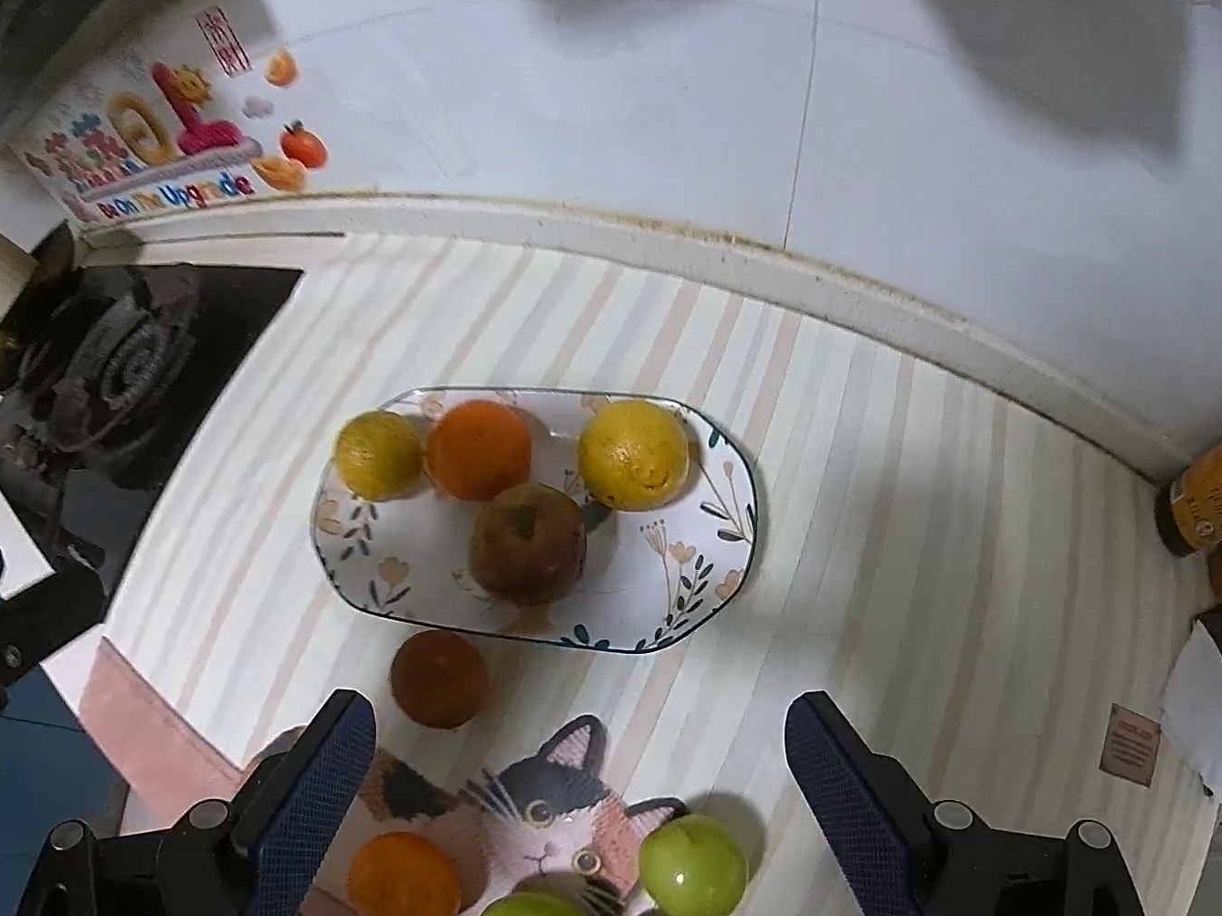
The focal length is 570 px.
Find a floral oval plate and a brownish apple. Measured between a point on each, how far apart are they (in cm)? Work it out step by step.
Floral oval plate: pixel (700, 580), depth ≈ 31.1 cm
Brownish apple: pixel (527, 543), depth ≈ 28.0 cm
Offset in the image plane ≈ 9.6 cm
Depth offset = 31.1 - 28.0 = 3.1 cm
Total distance = √(offset in the image plane² + depth offset²) = √(9.6² + 3.1²) = 10.1 cm
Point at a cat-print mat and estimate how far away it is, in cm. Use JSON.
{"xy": [545, 826], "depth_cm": 28.9}
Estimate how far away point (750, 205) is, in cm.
32.5
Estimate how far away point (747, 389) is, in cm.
36.4
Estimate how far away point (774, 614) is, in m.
0.313
